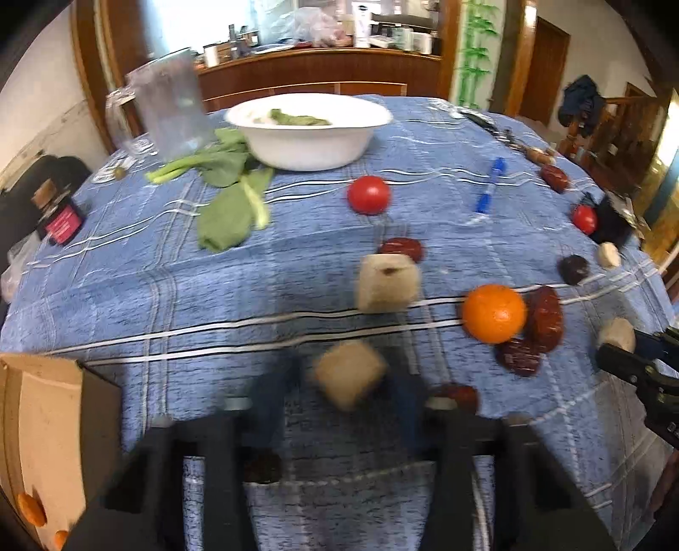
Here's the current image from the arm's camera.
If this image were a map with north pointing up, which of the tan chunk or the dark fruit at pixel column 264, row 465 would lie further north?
The tan chunk.
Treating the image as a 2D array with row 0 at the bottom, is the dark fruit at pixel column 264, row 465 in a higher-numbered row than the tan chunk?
No.
